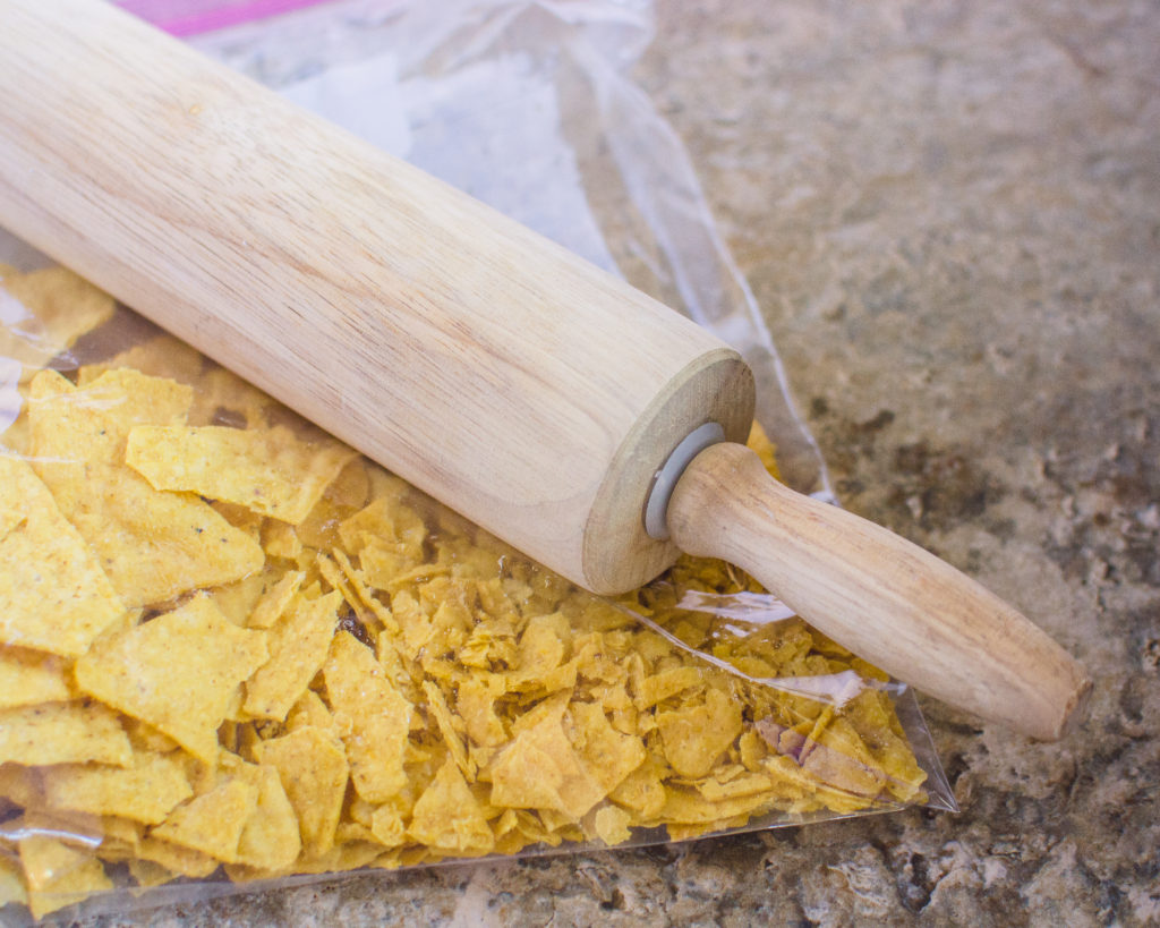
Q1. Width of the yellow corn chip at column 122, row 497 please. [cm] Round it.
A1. About 3 centimetres across.

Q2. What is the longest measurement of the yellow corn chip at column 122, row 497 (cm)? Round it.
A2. It measures roughly 5 centimetres.

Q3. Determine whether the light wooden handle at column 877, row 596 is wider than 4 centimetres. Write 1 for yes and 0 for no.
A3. 0

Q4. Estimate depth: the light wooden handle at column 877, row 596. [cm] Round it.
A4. Maybe 27 centimetres.

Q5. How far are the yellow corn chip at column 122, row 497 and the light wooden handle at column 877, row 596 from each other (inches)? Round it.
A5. Best guess: 6 inches.

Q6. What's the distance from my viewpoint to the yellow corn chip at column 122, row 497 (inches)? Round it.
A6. 12 inches from the camera.

